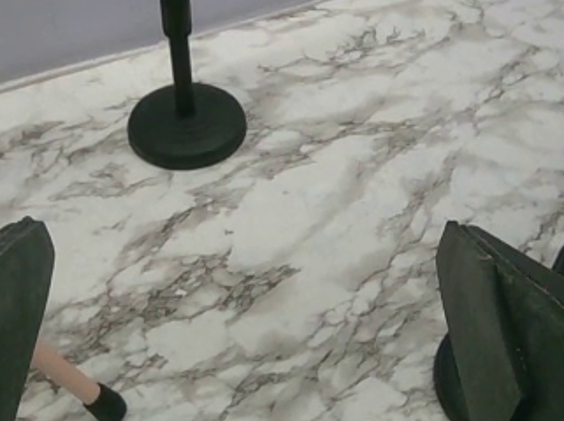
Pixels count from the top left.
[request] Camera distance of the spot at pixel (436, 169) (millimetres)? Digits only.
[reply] 614
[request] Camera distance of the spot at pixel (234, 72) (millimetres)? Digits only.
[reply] 704
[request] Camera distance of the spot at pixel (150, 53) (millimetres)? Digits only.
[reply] 726
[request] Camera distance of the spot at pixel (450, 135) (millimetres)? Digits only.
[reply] 644
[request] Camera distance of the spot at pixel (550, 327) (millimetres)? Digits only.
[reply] 97
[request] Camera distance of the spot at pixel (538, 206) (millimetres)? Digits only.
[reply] 587
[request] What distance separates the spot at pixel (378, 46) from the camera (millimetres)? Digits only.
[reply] 741
